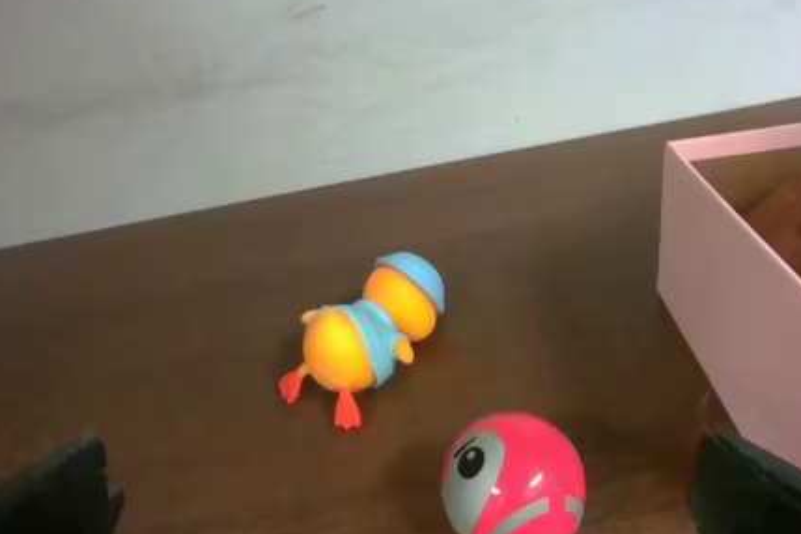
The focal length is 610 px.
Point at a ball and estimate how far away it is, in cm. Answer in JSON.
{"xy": [512, 480], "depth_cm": 22.5}
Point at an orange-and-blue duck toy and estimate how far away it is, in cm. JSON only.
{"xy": [359, 335], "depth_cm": 33.5}
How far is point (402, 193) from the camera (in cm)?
58.7
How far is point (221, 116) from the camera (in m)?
0.590
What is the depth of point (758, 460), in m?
0.080
